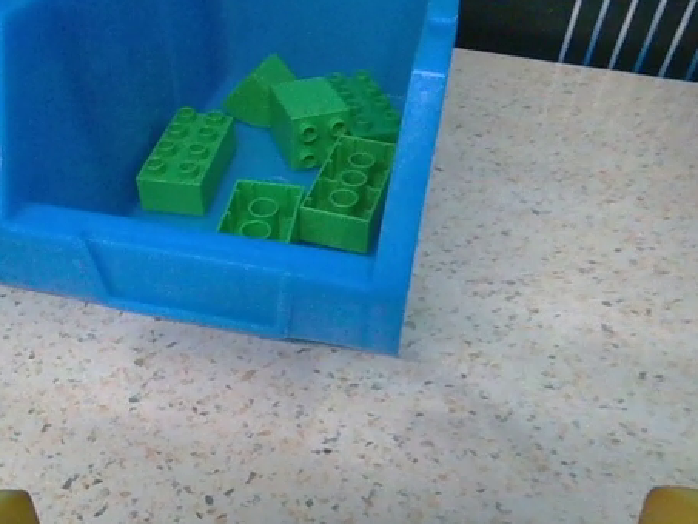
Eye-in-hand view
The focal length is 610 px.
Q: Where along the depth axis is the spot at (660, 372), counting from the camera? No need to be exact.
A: 10 in.
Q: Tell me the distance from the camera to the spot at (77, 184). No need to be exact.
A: 10 in.
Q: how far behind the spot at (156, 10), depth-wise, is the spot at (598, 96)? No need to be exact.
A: 5 in.
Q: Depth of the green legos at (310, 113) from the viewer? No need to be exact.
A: 12 in.
